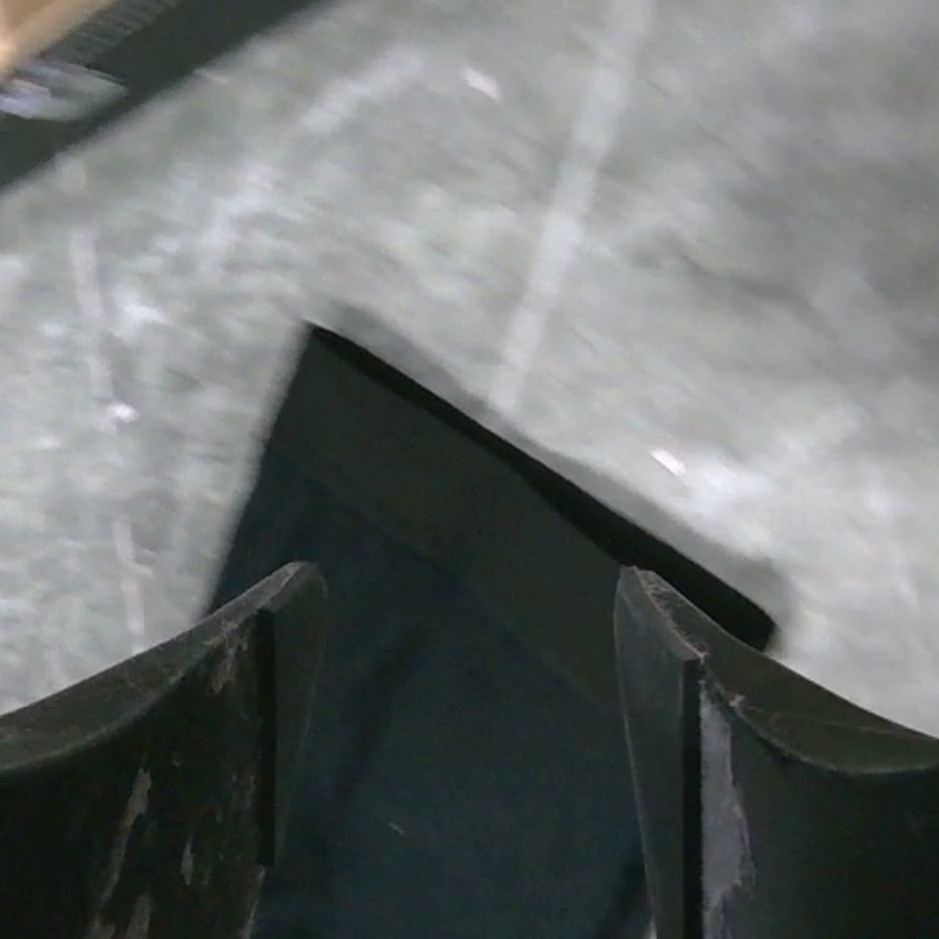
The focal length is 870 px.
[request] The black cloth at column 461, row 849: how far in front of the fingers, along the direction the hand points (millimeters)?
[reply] 7 millimeters
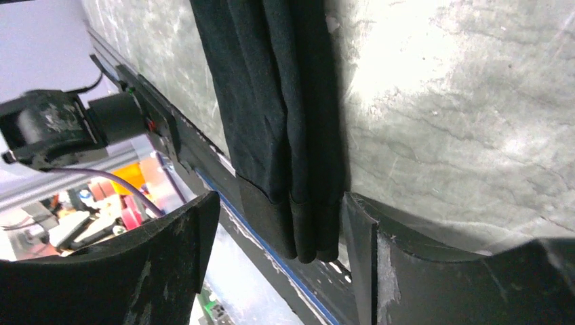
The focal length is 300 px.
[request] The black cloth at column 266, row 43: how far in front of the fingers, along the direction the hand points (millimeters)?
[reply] 45 millimeters
